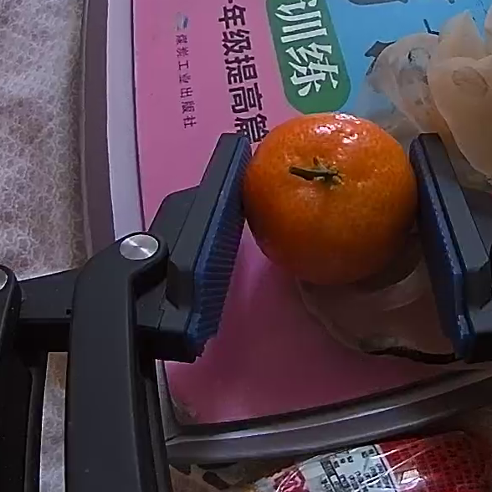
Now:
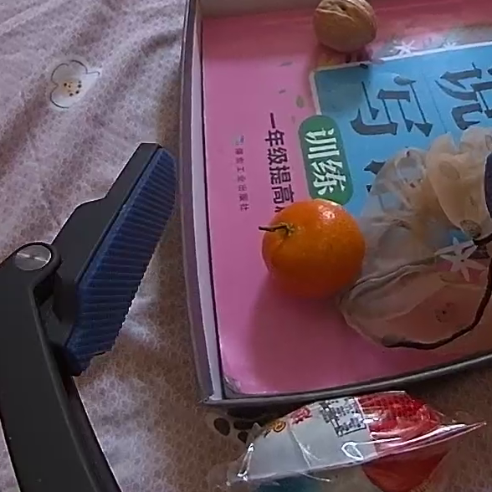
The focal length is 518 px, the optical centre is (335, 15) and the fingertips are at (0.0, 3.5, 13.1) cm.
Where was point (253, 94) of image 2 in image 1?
out of view
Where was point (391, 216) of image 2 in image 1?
[411, 122]
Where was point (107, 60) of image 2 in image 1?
out of view
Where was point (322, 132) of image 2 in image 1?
[300, 4]
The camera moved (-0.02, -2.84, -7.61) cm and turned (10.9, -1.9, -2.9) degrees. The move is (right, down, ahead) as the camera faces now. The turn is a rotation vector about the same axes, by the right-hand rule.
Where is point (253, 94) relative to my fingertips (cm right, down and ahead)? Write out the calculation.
Same point in image 1: out of view, so can't triangulate
Depth ~ 26.4 cm
Right of the camera = (x - centre x) * depth / focal length = (253 - 335) * 26.4 / 518 = -4.2 cm
Down from the camera = (y - centre y) * depth / focal length = (94 - 15) * 26.4 / 518 = 4.0 cm
Offset = (right, down, depth) - fingertips = (-4.2, 4.0, 26.4) - (0.0, 3.5, 13.1) = (-4.2, 0.5, 13.3) cm
Between the fingers? no
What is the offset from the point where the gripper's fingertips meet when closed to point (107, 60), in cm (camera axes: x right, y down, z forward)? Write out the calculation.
Same point in image 1: out of view, so can't triangulate
Depth ~ 27.3 cm
Right of the camera ~ -12.9 cm
Down from the camera ~ 2.6 cm
Offset = (right, down, depth) - fingertips = (-12.9, 2.6, 27.3) - (0.0, 3.5, 13.1) = (-12.9, -0.9, 14.2) cm
Between the fingers? no
